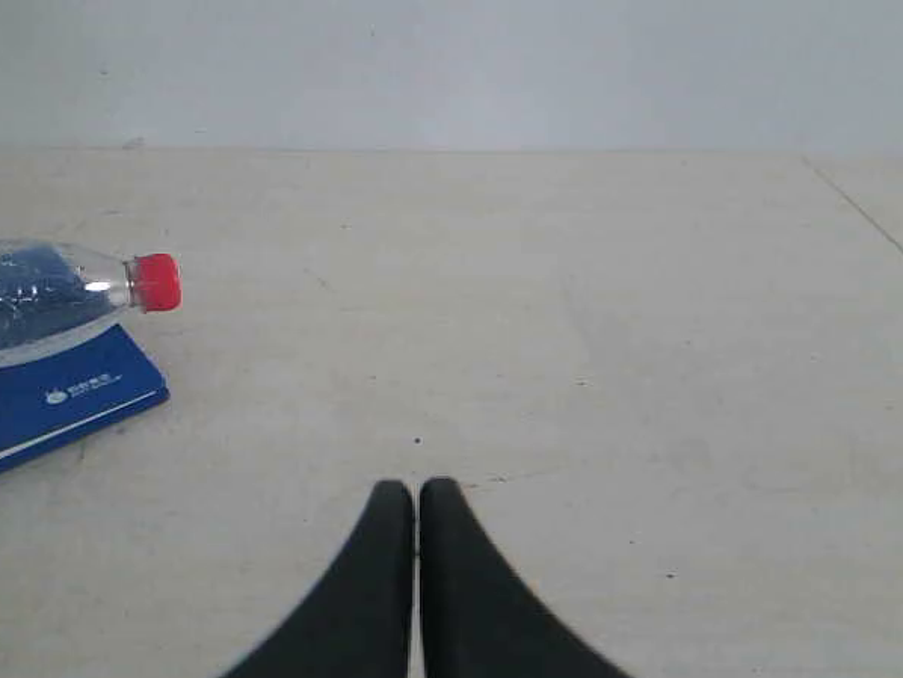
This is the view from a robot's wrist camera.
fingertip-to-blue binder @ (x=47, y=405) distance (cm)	31.3
